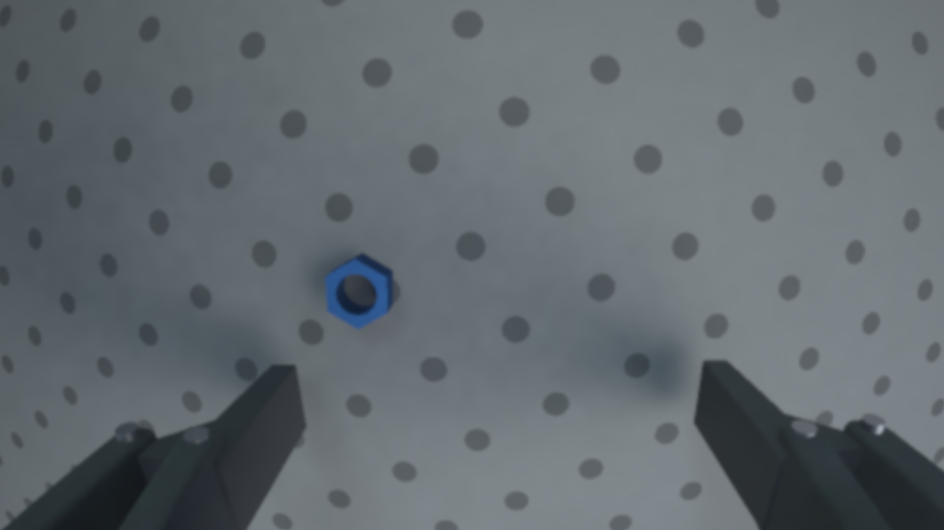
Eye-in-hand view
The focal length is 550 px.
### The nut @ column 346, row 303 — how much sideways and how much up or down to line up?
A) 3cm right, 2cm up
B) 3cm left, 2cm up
B

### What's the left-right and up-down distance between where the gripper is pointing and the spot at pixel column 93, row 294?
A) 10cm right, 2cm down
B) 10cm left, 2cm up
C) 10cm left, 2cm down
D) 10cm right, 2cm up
B

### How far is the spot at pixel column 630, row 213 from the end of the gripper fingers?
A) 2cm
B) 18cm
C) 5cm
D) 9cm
C

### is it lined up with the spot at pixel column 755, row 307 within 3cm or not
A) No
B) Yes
A

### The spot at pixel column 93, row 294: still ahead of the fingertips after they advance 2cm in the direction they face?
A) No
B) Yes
A

